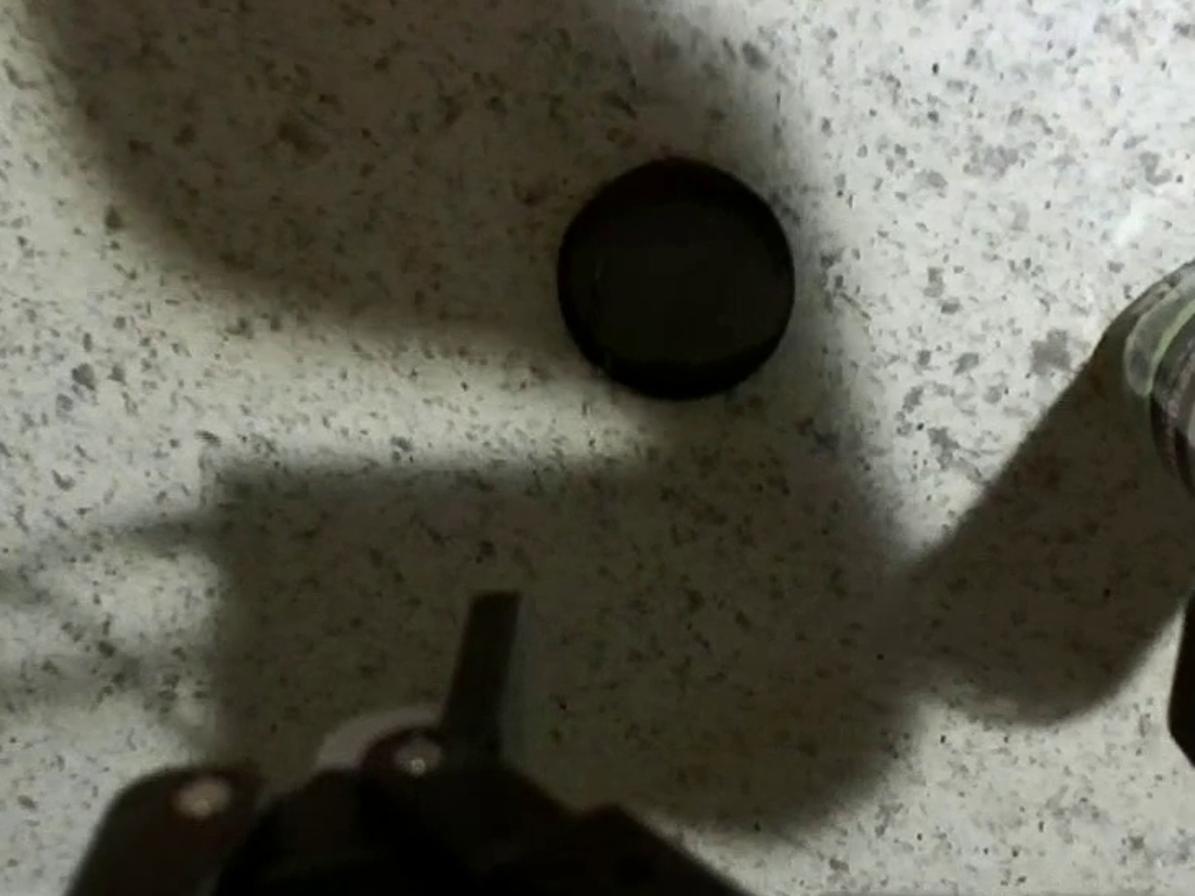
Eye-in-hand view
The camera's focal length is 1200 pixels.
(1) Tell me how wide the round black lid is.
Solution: About 79 mm
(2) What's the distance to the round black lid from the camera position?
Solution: About 396 mm
